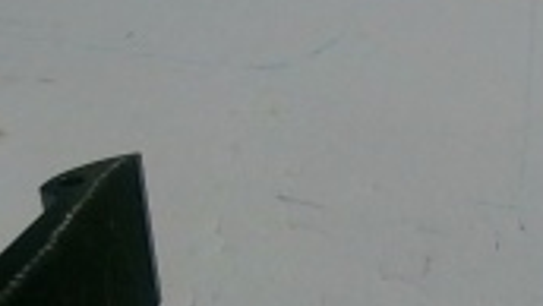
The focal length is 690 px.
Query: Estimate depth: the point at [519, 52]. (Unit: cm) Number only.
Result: 25.1
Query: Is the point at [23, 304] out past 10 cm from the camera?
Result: no
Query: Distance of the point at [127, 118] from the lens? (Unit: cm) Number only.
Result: 22.6
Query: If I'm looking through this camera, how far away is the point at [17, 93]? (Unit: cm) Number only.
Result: 24.1
